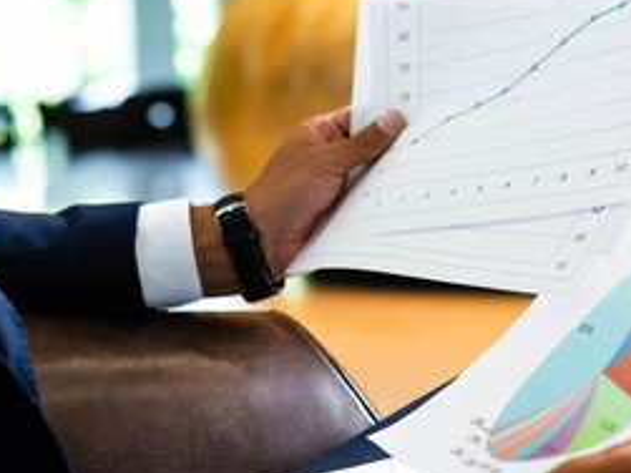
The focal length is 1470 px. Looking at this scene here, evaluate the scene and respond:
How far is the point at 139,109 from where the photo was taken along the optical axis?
31.1ft

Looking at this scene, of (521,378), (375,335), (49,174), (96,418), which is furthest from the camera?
(49,174)

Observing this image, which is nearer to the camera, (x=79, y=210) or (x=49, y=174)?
(x=79, y=210)

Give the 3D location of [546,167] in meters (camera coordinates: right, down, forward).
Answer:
(0.14, -0.04, 0.86)

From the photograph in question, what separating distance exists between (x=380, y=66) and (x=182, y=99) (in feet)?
28.2

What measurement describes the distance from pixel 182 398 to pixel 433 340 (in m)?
2.68

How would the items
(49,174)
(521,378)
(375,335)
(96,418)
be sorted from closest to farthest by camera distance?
1. (521,378)
2. (96,418)
3. (375,335)
4. (49,174)

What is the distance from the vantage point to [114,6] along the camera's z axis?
363 inches

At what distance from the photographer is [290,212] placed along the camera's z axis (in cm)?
117

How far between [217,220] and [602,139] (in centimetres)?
45

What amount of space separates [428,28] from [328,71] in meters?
3.17

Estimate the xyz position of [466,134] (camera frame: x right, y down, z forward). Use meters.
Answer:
(0.10, -0.07, 0.96)

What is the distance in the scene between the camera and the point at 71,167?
9.08m

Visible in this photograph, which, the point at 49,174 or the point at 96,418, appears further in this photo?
the point at 49,174

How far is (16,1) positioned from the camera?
29.0ft

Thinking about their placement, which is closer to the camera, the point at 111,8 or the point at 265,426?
the point at 265,426

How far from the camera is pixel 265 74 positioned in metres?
4.38

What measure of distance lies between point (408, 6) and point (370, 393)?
7.03 ft

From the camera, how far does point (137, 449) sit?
1.12m

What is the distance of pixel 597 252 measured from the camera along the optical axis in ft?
2.62

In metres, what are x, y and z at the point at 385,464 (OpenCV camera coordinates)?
(0.05, 0.15, 0.94)

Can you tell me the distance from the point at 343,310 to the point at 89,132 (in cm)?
523

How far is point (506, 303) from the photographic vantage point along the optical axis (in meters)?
4.38
